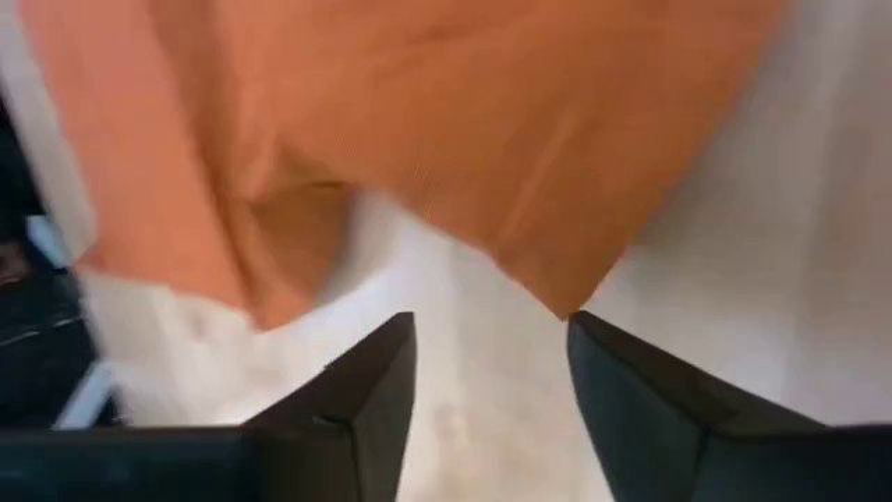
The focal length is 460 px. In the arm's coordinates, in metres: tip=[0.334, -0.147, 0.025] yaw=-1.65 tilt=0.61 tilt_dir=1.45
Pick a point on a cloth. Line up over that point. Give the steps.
Cloth: pixel (521, 112)
Going straight down, the gripper lands at: (533, 298)
Error right in the picture ≈ -0.007 m
Error up in the picture ≈ 0.049 m
Picture right, in the arm's axes = (cos(yaw), sin(yaw)) = (cos(-1.65), sin(-1.65)) = (-0.079, -0.997)
Picture up, in the arm's axes = (-sin(yaw), cos(yaw)) = (0.997, -0.079)
Move = error right × picture right + error up × picture up = -0.007 × (-0.079, -0.997) + 0.049 × (0.997, -0.079) = (0.049, 0.003) m
Goal = tip + move = (0.334, -0.147) + (0.049, 0.003) = (0.383, -0.144) m
Distance to move = √(0.049² + 0.003²) = 0.049 m
Lined up already (within 0.02 m)? 0.049 ≥ 0.02, so no
